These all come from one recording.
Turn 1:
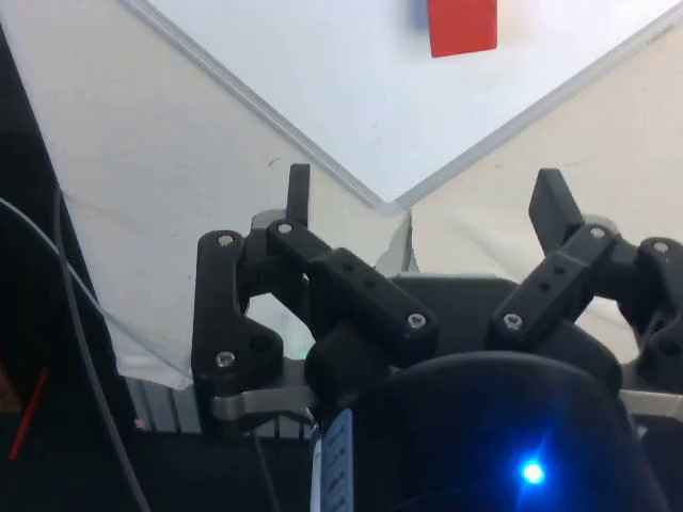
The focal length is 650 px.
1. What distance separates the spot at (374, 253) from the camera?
74.5 cm.
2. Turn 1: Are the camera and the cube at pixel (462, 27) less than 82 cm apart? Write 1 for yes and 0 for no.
1
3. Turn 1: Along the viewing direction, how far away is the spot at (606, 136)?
60.8 cm.
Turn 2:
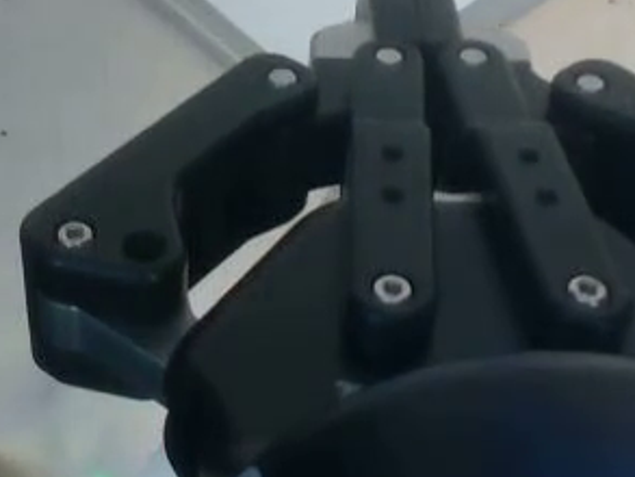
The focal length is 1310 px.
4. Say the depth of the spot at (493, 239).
15.0 cm.
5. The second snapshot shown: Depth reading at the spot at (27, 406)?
68.7 cm.
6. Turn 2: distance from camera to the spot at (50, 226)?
15.3 cm.
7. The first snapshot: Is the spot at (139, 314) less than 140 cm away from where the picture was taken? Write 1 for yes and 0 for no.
1
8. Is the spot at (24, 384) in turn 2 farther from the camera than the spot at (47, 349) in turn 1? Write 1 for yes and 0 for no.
0
